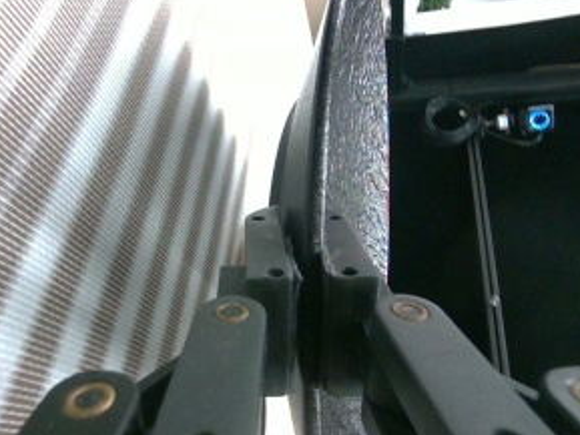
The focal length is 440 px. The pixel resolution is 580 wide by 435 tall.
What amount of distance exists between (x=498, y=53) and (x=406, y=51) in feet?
0.94

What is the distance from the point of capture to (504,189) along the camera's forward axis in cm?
142.9

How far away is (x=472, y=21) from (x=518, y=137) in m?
0.42

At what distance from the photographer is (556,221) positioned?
4.444 feet

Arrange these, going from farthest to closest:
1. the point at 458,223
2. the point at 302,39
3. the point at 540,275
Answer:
the point at 458,223, the point at 540,275, the point at 302,39

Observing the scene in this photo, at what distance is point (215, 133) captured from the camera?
0.772 ft

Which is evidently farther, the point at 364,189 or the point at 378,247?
the point at 378,247

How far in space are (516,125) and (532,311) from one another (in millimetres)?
590

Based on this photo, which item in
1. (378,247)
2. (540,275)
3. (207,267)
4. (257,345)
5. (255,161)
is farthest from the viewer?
(540,275)

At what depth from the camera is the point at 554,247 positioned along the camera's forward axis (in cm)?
133.3

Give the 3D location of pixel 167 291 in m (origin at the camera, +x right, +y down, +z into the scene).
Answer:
(-0.054, 0.032, 0.187)

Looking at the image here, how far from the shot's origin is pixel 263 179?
0.33 m

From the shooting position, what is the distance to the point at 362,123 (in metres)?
0.21

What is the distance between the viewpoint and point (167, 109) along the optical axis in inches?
7.32

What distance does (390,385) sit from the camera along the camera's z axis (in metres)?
0.07

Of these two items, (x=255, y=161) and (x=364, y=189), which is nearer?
(x=364, y=189)

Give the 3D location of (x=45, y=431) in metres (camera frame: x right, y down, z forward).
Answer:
(-0.028, 0.025, 0.048)

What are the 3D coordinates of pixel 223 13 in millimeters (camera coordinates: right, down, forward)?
(-38, -118, 247)

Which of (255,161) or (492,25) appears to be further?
(492,25)

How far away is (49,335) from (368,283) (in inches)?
3.85

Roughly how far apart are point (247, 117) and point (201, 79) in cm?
7.1

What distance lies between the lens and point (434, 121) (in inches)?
61.20

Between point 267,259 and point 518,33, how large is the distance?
5.198ft
